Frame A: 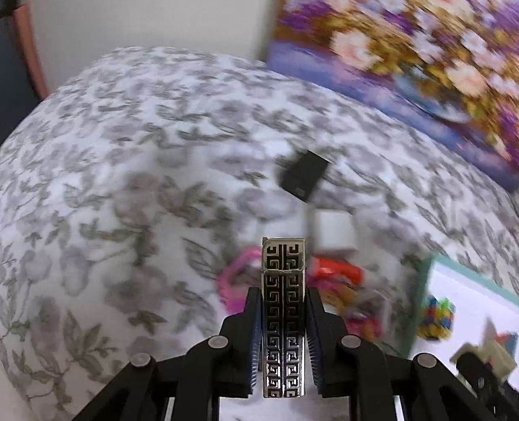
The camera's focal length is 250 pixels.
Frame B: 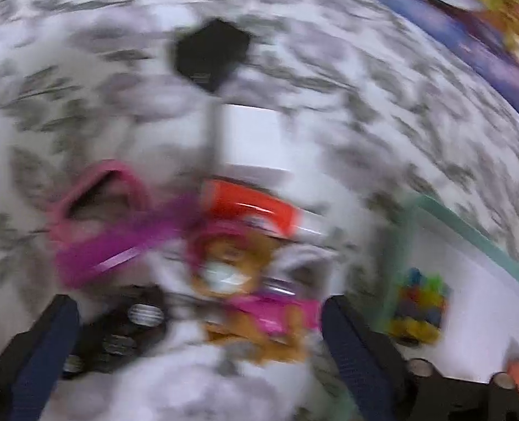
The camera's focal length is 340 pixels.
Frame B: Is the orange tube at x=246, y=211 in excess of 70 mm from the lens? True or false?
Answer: true
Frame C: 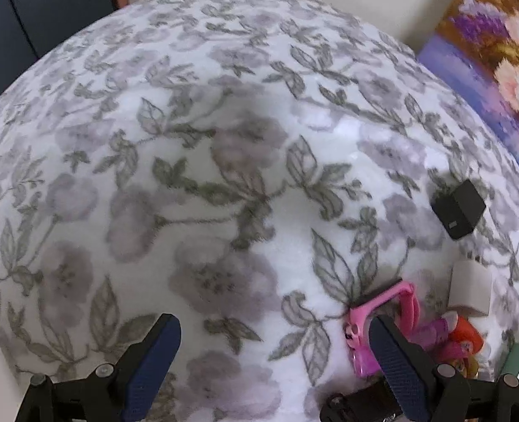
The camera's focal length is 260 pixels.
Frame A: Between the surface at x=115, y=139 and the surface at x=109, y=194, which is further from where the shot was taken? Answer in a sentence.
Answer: I think the surface at x=115, y=139.
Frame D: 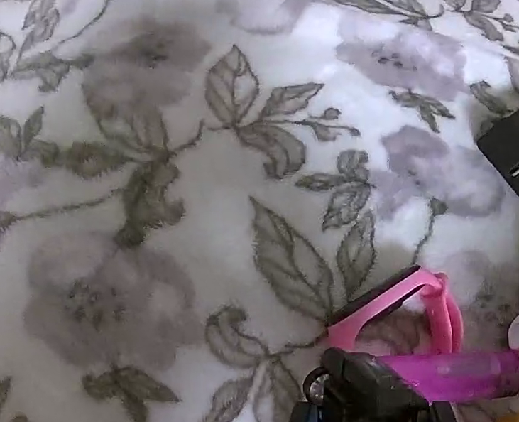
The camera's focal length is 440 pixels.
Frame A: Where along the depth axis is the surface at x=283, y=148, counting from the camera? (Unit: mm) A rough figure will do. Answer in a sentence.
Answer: I'd estimate 313 mm.
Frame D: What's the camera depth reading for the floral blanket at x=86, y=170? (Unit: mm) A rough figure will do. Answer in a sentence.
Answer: It's about 185 mm away.
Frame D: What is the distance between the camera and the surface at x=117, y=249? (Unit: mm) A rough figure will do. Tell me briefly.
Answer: Roughly 173 mm from the viewpoint.
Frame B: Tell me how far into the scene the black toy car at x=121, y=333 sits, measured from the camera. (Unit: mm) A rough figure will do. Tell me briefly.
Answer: Approximately 132 mm.
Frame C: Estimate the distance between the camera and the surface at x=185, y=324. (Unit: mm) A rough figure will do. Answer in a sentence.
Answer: I'd estimate 156 mm.
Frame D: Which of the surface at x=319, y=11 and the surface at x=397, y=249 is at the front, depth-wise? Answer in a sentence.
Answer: Pretty sure it's the surface at x=397, y=249.
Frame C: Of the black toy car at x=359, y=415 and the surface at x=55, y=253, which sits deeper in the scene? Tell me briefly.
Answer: Looks like the surface at x=55, y=253.
